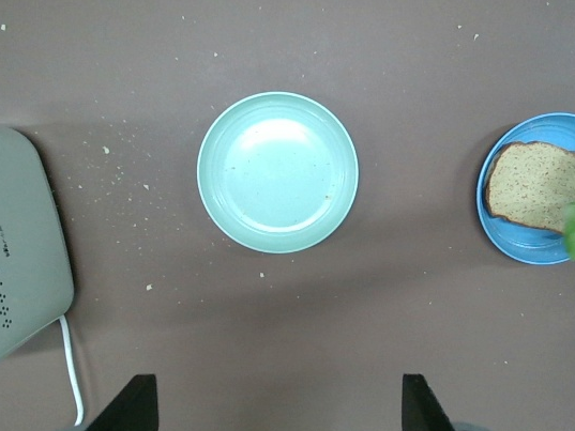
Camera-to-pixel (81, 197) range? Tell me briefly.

Somewhere near 21.2 in.

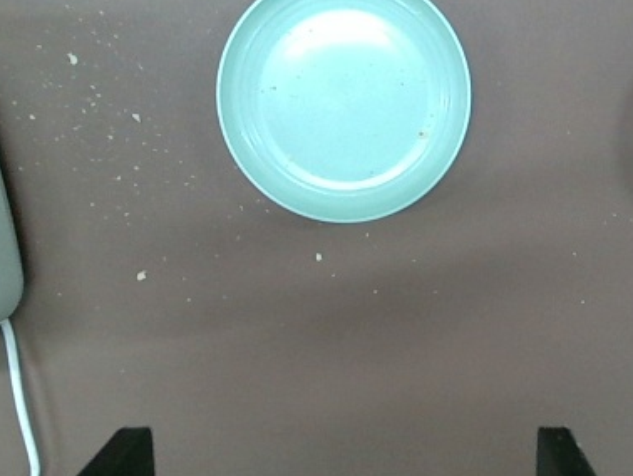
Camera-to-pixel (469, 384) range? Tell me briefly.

Somewhere near 23.0 in.

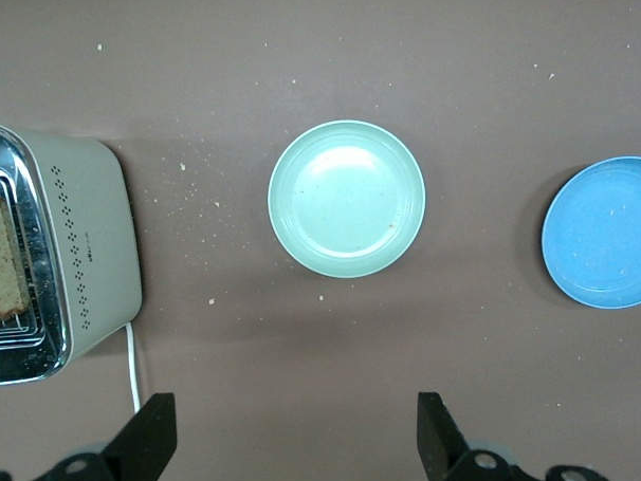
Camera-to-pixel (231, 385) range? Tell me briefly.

Somewhere near 22.9 in.

